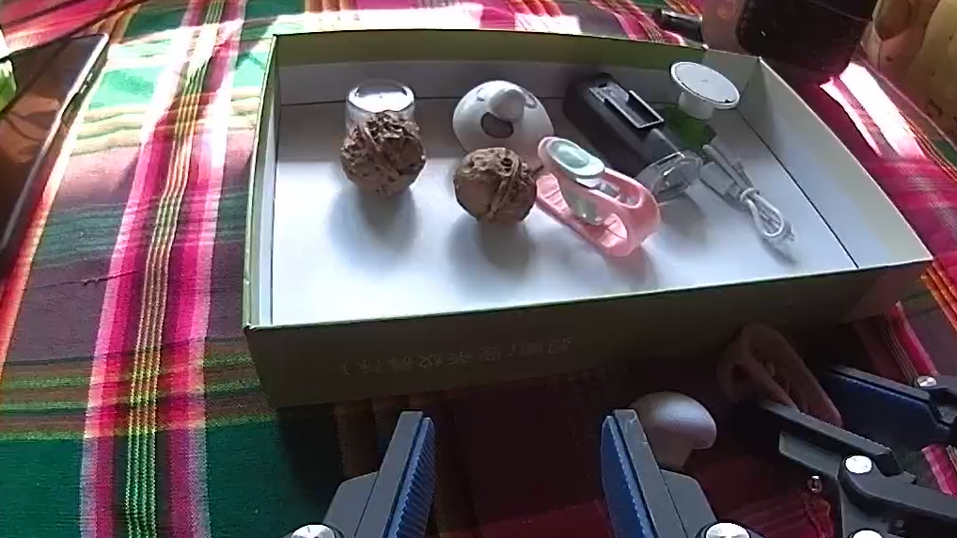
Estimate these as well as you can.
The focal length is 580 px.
Would you mind estimating how wide the pink plastic clip at column 592, row 198 is?
About 25 mm.
The pink plastic clip at column 592, row 198 length?
About 46 mm.
how far away is the pink plastic clip at column 592, row 198 from the camera in this shot
About 195 mm.
Need depth of the shallow box at column 368, row 296 from the camera.
About 172 mm.
